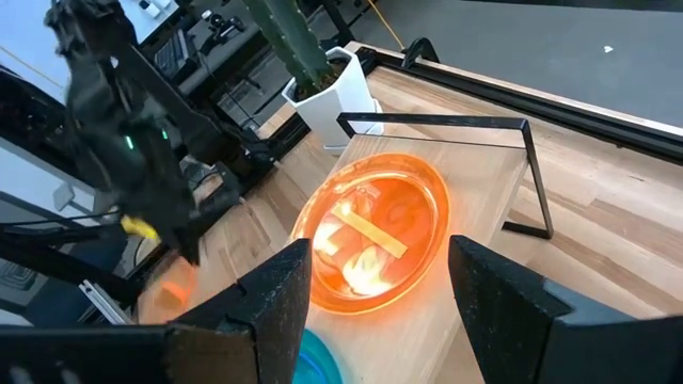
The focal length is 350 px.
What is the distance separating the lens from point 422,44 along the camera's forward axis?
67.4 cm

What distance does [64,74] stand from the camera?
2591 mm

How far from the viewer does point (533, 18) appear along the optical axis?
77.68 inches

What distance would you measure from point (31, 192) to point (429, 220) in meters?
3.553

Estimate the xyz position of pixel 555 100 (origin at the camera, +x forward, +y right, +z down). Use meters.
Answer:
(0.455, 0.274, -0.122)

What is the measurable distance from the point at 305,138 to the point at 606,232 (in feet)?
1.833

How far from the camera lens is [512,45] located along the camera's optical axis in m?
1.933

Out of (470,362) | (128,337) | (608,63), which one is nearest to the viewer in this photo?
(128,337)

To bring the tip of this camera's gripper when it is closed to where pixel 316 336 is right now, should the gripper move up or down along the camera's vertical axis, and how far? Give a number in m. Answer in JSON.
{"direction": "down", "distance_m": 0.097}

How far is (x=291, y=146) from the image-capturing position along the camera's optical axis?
75.9 cm

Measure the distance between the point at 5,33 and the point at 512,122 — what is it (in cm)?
334.9

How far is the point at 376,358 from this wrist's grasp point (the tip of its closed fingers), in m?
0.172

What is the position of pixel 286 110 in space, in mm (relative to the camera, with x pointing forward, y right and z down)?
(860, -153, -205)

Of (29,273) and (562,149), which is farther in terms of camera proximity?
(29,273)

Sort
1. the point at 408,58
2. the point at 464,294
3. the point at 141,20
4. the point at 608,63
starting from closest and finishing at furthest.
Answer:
the point at 464,294, the point at 408,58, the point at 608,63, the point at 141,20

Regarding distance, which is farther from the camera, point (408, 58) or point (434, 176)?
point (408, 58)

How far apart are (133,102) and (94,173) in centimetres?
9.9

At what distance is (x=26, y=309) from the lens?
180.0 cm

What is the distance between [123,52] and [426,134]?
0.497 m

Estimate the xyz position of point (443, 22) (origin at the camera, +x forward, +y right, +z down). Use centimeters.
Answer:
(241.9, 66.8, -119.4)

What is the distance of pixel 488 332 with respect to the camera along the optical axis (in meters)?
0.080

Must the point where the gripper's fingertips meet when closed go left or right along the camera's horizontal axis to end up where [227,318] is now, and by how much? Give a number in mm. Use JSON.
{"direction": "left", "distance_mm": 31}

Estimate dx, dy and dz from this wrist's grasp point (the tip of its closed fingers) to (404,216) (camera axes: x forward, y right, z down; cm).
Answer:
(19.9, 4.0, 0.2)

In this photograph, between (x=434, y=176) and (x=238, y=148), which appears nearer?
(x=434, y=176)

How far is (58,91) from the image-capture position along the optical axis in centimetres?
259.8

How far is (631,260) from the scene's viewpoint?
328 millimetres

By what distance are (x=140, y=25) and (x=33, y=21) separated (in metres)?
0.657
